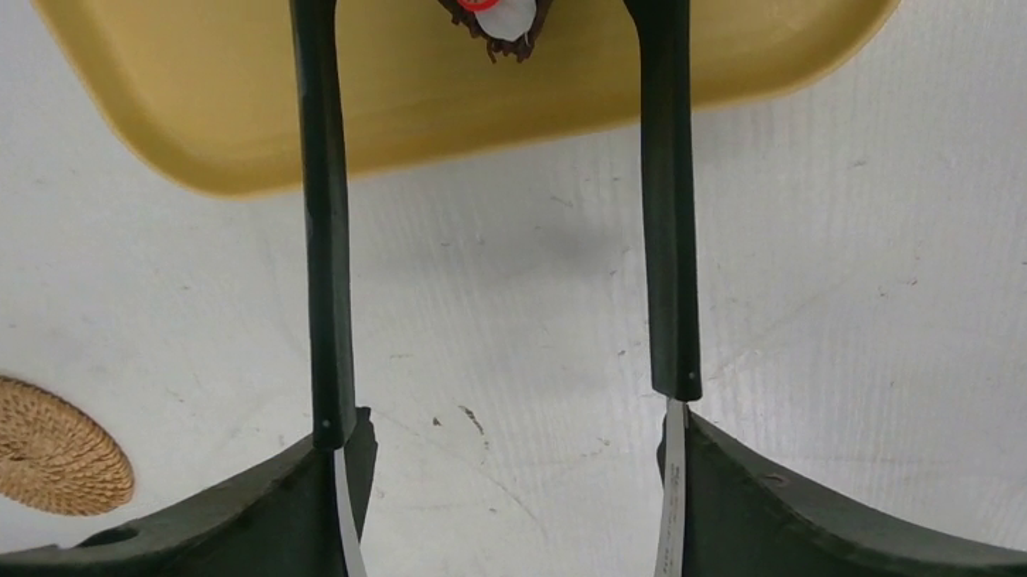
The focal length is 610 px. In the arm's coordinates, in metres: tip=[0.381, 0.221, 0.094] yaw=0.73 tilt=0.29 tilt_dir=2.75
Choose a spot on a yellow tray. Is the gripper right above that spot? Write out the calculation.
Yellow tray: at (183, 62)
Spot straight below the gripper: (547, 270)
Error right in the image ≈ -0.110 m
Error up in the image ≈ 0.065 m
Image right, in the arm's axes = (cos(yaw), sin(yaw)) = (cos(0.73), sin(0.73)) = (0.745, 0.667)
Image up, in the arm's axes = (-sin(yaw), cos(yaw)) = (-0.667, 0.745)
Move = error right * image right + error up * image up = -0.110 * (0.745, 0.667) + 0.065 * (-0.667, 0.745) = (-0.125, -0.025) m
Goal = tip + move = (0.381, 0.221) + (-0.125, -0.025) = (0.256, 0.196) m
Length of the move = sqrt((-0.125)^2 + (-0.025)^2) = 0.127 m
Lined up (within 0.02 m)? 0.127 >= 0.02, so no
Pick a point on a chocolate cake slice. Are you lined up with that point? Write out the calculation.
Chocolate cake slice: at (511, 48)
Spot straight below the gripper: (547, 270)
Error right in the image ≈ -0.006 m
Error up in the image ≈ 0.077 m
Image right, in the arm's axes = (cos(yaw), sin(yaw)) = (cos(0.73), sin(0.73)) = (0.745, 0.667)
Image up, in the arm's axes = (-sin(yaw), cos(yaw)) = (-0.667, 0.745)
Move = error right * image right + error up * image up = -0.006 * (0.745, 0.667) + 0.077 * (-0.667, 0.745) = (-0.056, 0.053) m
Goal = tip + move = (0.381, 0.221) + (-0.056, 0.053) = (0.325, 0.274) m
Length of the move = sqrt((-0.056)^2 + 0.053^2) = 0.077 m
Lined up (within 0.02 m)? 0.077 >= 0.02, so no
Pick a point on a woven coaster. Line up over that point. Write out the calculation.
Woven coaster: at (12, 432)
Spot straight below the gripper: (547, 270)
Error right in the image ≈ -0.257 m
Error up in the image ≈ -0.103 m
Image right, in the arm's axes = (cos(yaw), sin(yaw)) = (cos(0.73), sin(0.73)) = (0.745, 0.667)
Image up, in the arm's axes = (-sin(yaw), cos(yaw)) = (-0.667, 0.745)
Move = error right * image right + error up * image up = -0.257 * (0.745, 0.667) + (-0.103) * (-0.667, 0.745) = (-0.123, -0.248) m
Goal = tip + move = (0.381, 0.221) + (-0.123, -0.248) = (0.258, -0.027) m
Length of the move = sqrt((-0.123)^2 + (-0.248)^2) = 0.277 m
Lined up before moving (within 0.02 m)? 0.277 >= 0.02, so no
